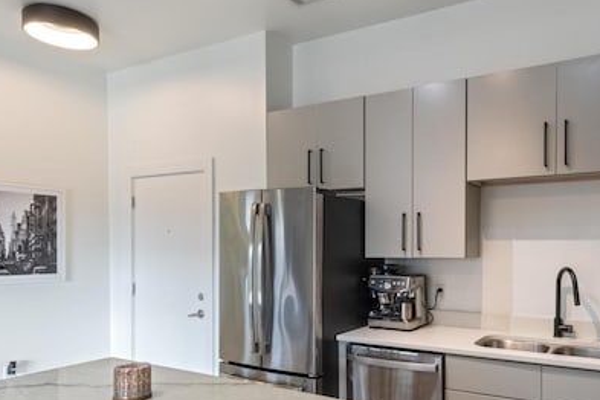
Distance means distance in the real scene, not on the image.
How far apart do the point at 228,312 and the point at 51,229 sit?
1.99 metres

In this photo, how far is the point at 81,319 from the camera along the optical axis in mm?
4321

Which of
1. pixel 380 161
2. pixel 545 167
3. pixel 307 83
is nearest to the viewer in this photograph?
pixel 545 167

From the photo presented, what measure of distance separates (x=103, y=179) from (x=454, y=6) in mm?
3293

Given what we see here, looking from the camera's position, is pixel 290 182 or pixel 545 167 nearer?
pixel 545 167

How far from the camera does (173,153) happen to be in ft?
13.5

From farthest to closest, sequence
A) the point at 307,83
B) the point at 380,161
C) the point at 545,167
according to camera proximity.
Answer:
the point at 307,83 → the point at 380,161 → the point at 545,167

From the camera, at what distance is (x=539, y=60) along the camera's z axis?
8.81 feet

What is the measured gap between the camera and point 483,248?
110 inches

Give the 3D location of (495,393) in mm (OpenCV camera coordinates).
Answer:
(955, 946, 2139)

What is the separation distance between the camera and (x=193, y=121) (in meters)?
4.02

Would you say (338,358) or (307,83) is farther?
(307,83)

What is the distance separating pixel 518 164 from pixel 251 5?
198 cm

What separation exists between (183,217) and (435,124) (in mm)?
2229

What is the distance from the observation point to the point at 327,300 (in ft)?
8.87

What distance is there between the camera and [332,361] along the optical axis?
269 centimetres

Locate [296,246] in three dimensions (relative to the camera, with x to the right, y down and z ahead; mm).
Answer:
(-7, 273, 2752)

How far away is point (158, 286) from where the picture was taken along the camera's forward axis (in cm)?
414

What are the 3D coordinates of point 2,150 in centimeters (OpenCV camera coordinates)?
(-220, -35, 402)

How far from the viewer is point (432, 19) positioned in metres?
3.15

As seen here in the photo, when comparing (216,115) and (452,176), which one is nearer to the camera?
(452,176)

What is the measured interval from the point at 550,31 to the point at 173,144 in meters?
2.91

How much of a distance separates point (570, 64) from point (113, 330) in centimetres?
416
